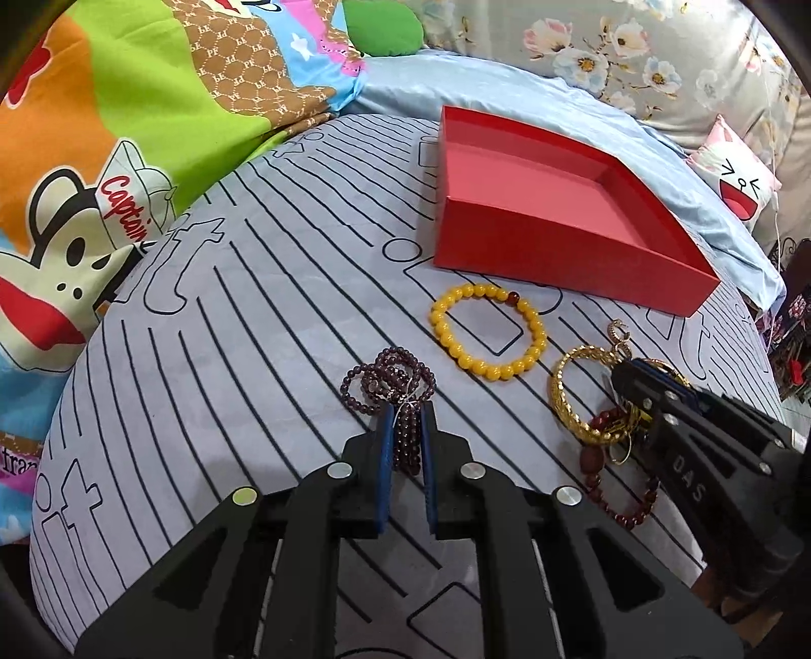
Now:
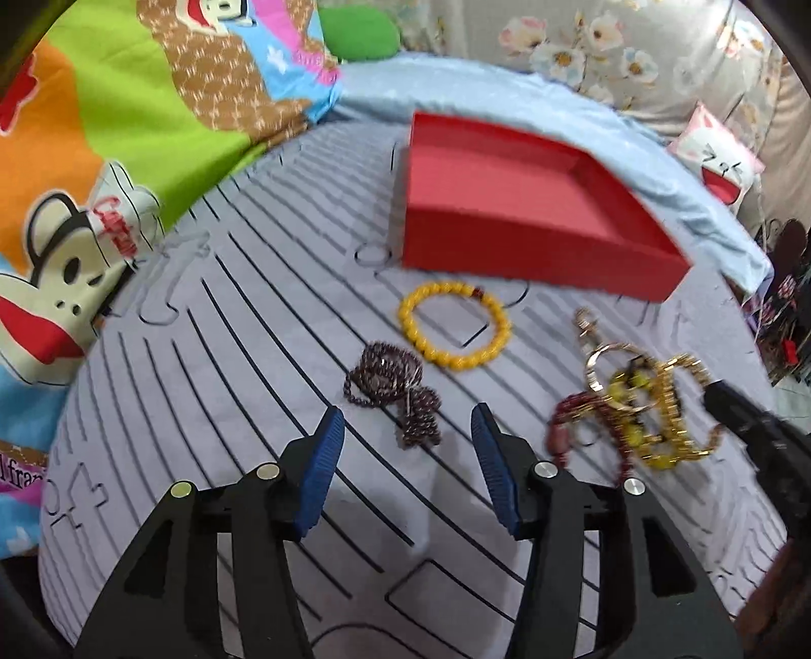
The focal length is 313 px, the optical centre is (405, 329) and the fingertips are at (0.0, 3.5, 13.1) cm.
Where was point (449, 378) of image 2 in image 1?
[484, 389]
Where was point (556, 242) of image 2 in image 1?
[589, 249]
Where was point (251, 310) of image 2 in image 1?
[267, 302]
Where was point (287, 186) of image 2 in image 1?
[309, 174]
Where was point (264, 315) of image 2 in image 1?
[281, 309]
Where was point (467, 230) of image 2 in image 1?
[506, 229]
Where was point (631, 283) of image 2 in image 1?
[659, 295]
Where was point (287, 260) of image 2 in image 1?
[308, 251]
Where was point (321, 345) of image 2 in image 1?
[343, 345]
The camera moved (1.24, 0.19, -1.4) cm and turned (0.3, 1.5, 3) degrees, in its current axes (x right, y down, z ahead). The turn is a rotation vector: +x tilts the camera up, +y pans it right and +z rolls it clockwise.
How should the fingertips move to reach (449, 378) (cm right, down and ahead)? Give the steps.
In image 1: (484, 389)
Lens distortion: small
With the camera's turn undone = (484, 389) rotated by (-0.3, -1.5, -3) degrees = (478, 386)
Shift in x = 478 - 449 = 29 px
Pixels from centre = 478 - 405 = 73 px
Depth = (focal length * move right - pixels from centre * move ahead) / shift = (313 * 1.24 - 73 * (-1.4)) / 29 = (388.12 - (-102.2)) / 29 = 490.32 / 29 = 16.9 cm
Right of the camera = (x - centre x) * depth / focal length = (449 - 405) * 16.9 / 313 = 2.4 cm
Down from the camera = (y - centre y) * depth / focal length = (378 - 329) * 16.9 / 313 = 2.6 cm
Offset = (right, down, depth) - fingertips = (2.4, 2.6, 16.9) - (0.0, 3.5, 13.1) = (2.4, -0.9, 3.8) cm
Between the fingers? no
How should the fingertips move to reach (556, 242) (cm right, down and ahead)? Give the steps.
In image 1: (589, 249)
Lens distortion: too large to triangulate
Estimated depth ~ 17.5 cm
Right of the camera ~ 9.5 cm
Down from the camera ~ -5.5 cm
Offset = (right, down, depth) - fingertips = (9.5, -5.5, 17.5) - (0.0, 3.5, 13.1) = (9.5, -9.0, 4.4) cm
Between the fingers? no
